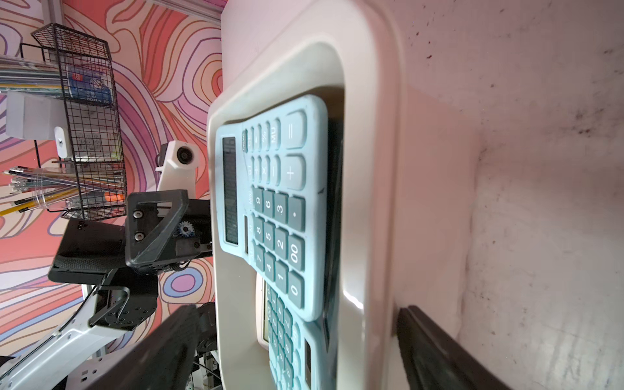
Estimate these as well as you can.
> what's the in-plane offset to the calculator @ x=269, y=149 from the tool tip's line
0.8 in left and 2.0 in up, roughly.
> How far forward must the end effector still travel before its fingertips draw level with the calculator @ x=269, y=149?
2.8 in.
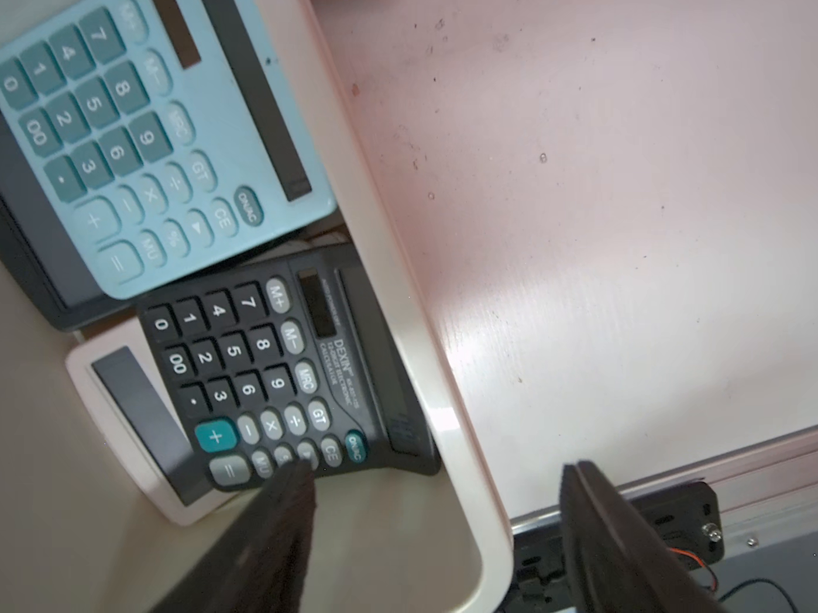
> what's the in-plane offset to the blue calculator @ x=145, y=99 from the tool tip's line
5.3 in left and 2.7 in up, roughly.
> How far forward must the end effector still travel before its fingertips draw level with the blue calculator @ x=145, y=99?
4.9 in.
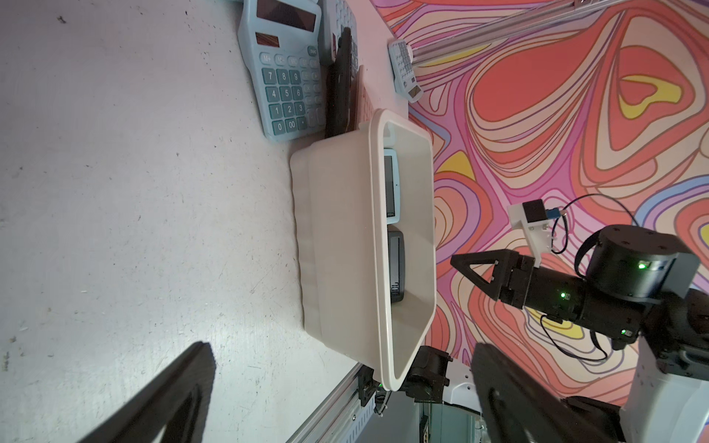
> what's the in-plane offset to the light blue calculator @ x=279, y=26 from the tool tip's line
3.4 in left and 5.6 in up, roughly.
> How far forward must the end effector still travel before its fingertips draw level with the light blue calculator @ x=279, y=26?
11.0 in.
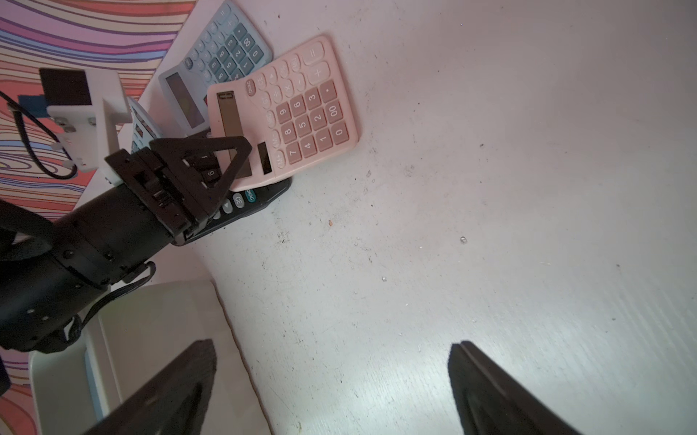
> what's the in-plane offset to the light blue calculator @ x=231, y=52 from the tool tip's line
5.5 in left and 4.9 in up, roughly.
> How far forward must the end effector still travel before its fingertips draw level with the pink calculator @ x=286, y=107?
8.9 in.
